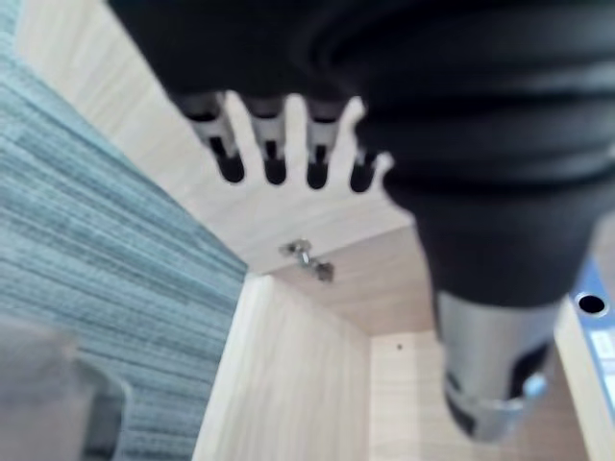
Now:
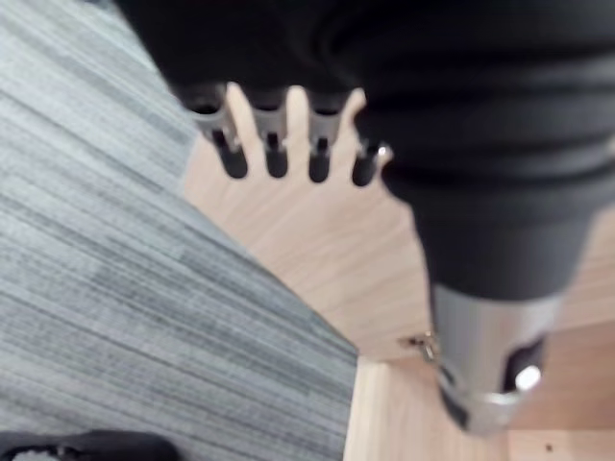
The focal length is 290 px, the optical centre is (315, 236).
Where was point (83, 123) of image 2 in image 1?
out of view
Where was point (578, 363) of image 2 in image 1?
[418, 262]
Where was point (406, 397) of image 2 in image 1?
[286, 305]
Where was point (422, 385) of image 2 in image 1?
[302, 297]
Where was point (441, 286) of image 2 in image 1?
on the gripper
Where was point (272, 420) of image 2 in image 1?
[141, 324]
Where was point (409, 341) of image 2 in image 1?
[289, 249]
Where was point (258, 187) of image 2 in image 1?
[116, 47]
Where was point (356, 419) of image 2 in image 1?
[237, 326]
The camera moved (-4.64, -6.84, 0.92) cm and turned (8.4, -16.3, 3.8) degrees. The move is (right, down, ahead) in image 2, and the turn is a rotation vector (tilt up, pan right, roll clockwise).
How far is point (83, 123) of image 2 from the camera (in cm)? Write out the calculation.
Same point in image 1: out of view, so can't triangulate
Estimated depth ≈ 44.0 cm
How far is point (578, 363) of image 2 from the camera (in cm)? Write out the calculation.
Same point in image 1: (418, 262)
Lens distortion: small
With the camera's turn undone = (418, 262) rotated by (-8.4, 16.3, -3.8) degrees = (532, 303)
Parallax in y = 303 - 363 = -60 px
Pixels from centre = 303 - 236 = 67 px
Depth = (focal length * move down - pixels from centre * move ahead) / parallax = (290 * (-6.84) - 67 * 0.92) / (-60) = (-1983.6 - 61.64) / (-60) = -2045.24 / (-60) = 34.1 cm
